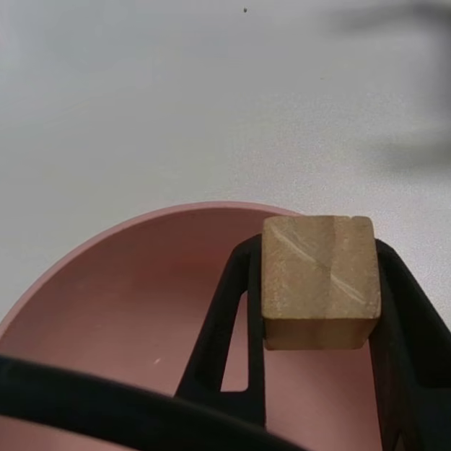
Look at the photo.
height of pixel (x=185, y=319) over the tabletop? 2.3 centimetres
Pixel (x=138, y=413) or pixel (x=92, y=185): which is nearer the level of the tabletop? pixel (x=92, y=185)
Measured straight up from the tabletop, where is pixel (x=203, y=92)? 0.0 centimetres
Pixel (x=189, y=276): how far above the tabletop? 4.2 centimetres
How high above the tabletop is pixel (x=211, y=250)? 5.4 centimetres
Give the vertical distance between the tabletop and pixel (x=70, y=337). 5.0 centimetres
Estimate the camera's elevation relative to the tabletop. 21.6 centimetres
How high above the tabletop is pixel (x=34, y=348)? 6.2 centimetres
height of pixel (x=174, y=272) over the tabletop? 4.5 centimetres
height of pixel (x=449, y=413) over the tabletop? 12.5 centimetres
